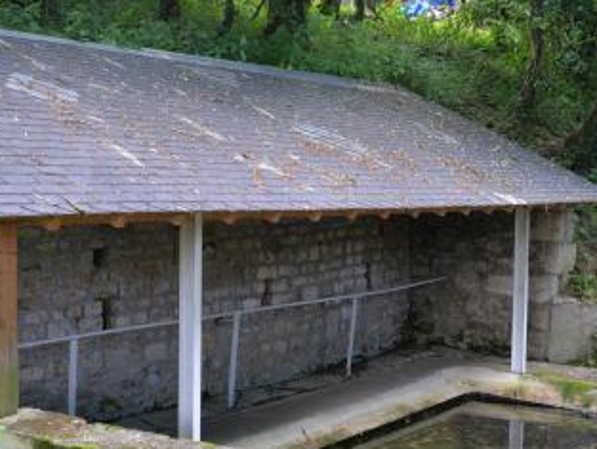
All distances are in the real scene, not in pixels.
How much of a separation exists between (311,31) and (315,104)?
4644 mm

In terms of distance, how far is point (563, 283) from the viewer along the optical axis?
11.8m

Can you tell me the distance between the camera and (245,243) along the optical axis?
10.1 meters

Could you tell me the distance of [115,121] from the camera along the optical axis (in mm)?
7187

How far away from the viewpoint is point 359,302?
1185 centimetres

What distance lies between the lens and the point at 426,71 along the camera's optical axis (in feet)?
50.1

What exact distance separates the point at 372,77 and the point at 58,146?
28.4 feet

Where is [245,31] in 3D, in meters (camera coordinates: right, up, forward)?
(-0.79, 2.83, 14.19)

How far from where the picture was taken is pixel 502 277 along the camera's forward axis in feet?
39.6

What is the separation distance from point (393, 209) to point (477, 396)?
3380 mm

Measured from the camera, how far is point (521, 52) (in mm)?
15407

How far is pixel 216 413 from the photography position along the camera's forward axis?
893 centimetres

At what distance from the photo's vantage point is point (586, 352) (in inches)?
449

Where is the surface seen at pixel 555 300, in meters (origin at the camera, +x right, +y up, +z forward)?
(3.12, -0.93, 11.62)

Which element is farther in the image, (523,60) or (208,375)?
(523,60)

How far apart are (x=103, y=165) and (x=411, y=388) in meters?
5.16

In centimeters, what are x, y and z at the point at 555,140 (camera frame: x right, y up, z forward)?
(397, 129, 1492)

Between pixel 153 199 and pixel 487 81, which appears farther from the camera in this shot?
pixel 487 81

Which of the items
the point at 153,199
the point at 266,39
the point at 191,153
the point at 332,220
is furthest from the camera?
the point at 266,39

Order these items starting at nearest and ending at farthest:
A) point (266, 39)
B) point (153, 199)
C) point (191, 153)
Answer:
1. point (153, 199)
2. point (191, 153)
3. point (266, 39)

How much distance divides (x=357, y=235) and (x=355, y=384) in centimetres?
221

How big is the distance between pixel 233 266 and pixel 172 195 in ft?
12.7

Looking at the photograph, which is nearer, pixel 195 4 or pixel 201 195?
pixel 201 195
